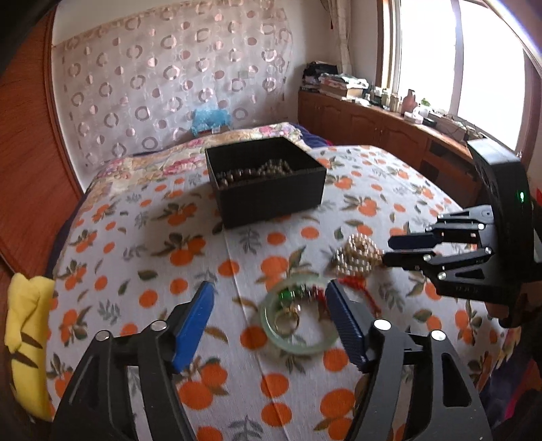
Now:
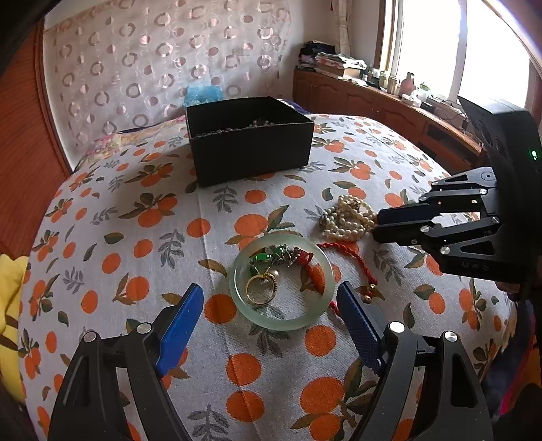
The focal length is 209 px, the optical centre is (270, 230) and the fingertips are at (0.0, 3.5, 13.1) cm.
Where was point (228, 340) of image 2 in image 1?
[261, 363]
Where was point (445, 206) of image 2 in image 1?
[447, 237]
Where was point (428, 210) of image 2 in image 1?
[431, 239]
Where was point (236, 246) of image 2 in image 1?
[263, 285]
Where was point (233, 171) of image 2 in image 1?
[256, 216]
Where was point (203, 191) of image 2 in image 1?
[229, 233]
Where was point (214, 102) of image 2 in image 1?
[230, 141]
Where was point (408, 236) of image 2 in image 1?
[412, 263]
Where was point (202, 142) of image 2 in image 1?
[228, 192]
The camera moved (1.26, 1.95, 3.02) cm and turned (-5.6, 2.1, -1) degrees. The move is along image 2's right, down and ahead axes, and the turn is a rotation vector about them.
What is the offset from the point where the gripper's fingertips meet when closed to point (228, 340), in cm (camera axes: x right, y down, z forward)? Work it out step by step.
In image 1: (261, 363)
Lens distortion: too large to triangulate
Depth ≈ 11.4 cm
Right of the camera ≈ -2.6 cm
Down from the camera ≈ 6.8 cm
From the fingertips = (right, down, depth) - fingertips = (-2.6, 6.8, 11.4) - (0.0, 3.5, 13.1) = (-2.6, 3.3, -1.7) cm
Between the fingers? no
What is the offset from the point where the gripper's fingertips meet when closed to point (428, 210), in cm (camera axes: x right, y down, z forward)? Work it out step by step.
In image 1: (431, 239)
Lens distortion: too large to triangulate
Depth ≈ 14.3 cm
Right of the camera ≈ 13.8 cm
Down from the camera ≈ -1.8 cm
From the fingertips = (right, down, depth) - fingertips = (13.8, -1.8, 14.3) - (0.0, 3.5, 13.1) = (13.8, -5.3, 1.2) cm
Between the fingers? no
